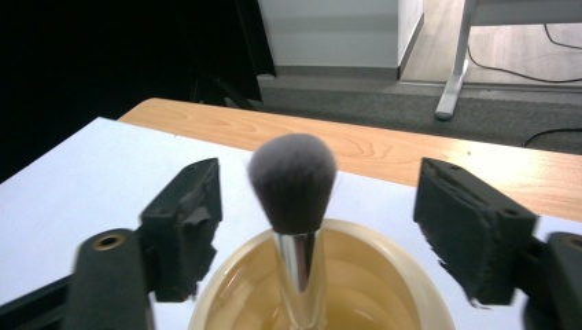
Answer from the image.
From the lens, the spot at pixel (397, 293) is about 0.132 m away.
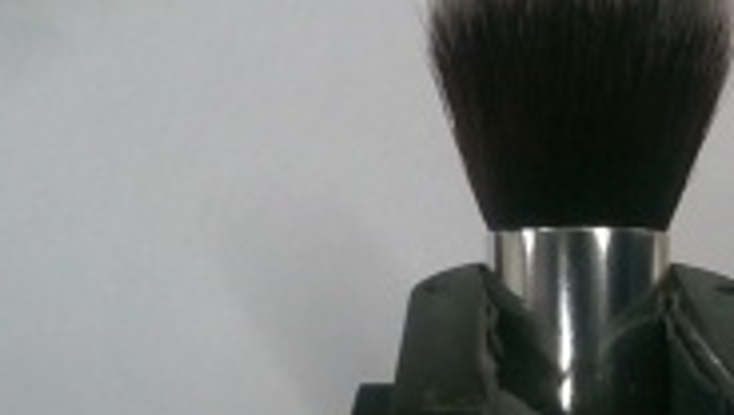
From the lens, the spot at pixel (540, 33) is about 0.088 m away.
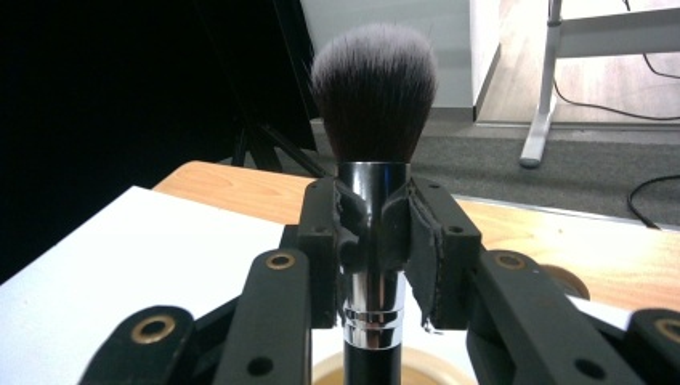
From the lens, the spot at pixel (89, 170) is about 0.962 m away.
